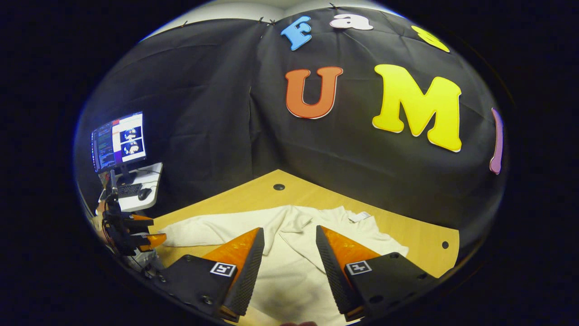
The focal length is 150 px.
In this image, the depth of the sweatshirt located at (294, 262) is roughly 293 millimeters.
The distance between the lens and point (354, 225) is 440 millimeters.
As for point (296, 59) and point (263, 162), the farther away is point (263, 162).
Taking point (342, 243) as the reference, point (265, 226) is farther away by 322 millimeters.
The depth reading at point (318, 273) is 258 millimeters.
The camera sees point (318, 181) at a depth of 730 millimeters.
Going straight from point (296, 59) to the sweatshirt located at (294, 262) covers 979 millimeters.
